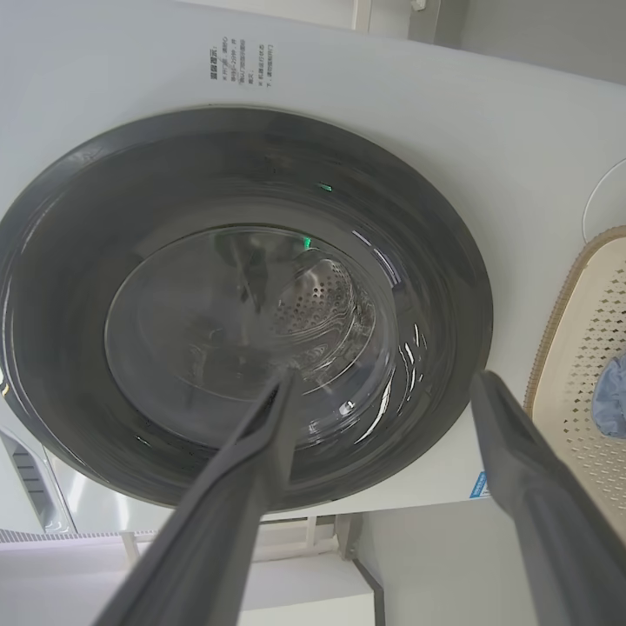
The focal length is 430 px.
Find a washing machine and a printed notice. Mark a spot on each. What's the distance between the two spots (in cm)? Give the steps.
Washing machine: pixel (169, 196), depth ≈ 32.9 cm
Printed notice: pixel (242, 59), depth ≈ 31.7 cm
Gap across the image ≈ 11.7 cm
Depth gap = 32.9 − 31.7 = 1.2 cm
Straight-line distance = √(gap across the image² + depth gap²) = √(11.7² + 1.2²) = 11.8 cm
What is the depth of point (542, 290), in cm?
49.2
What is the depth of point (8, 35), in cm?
27.9
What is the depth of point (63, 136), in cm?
32.1
